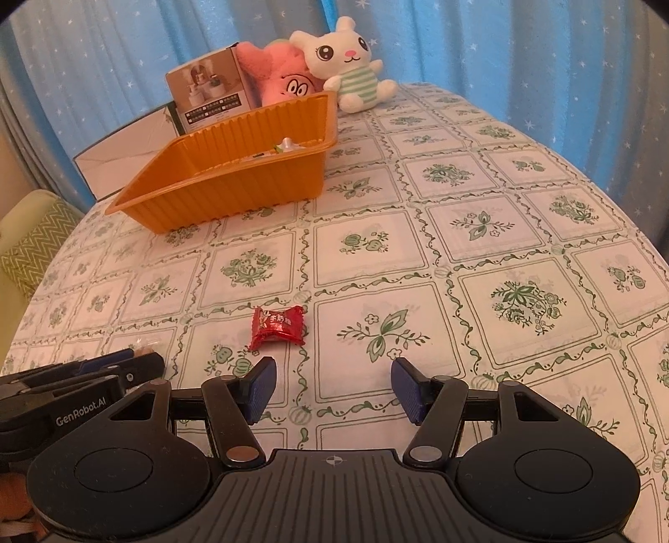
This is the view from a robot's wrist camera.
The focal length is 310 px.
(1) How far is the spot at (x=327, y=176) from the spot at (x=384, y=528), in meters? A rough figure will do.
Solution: 0.34
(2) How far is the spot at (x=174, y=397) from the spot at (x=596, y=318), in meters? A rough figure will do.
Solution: 0.23
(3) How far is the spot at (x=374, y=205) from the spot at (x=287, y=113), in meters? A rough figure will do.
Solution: 0.22
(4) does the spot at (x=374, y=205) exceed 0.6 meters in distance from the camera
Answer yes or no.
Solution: No.
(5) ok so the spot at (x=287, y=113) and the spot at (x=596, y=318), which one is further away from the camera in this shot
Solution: spot at (x=287, y=113)
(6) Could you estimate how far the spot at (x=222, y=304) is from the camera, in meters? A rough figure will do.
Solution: 0.24
